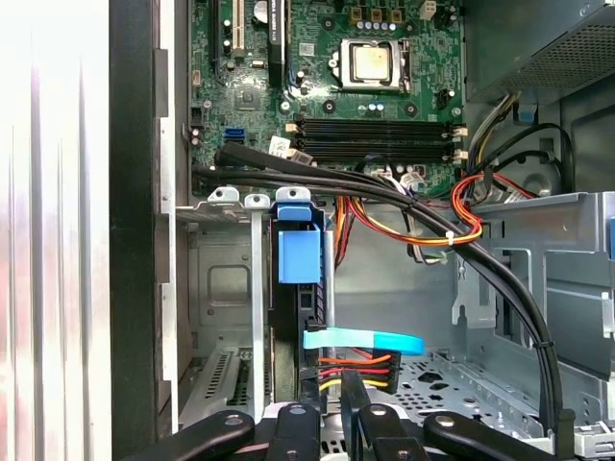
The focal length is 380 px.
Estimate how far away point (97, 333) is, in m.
0.165
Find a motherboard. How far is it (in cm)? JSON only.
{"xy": [338, 84], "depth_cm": 33.7}
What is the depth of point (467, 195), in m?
0.335
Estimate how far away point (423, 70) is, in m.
0.346
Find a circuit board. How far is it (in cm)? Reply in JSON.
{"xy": [233, 95], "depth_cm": 32.7}
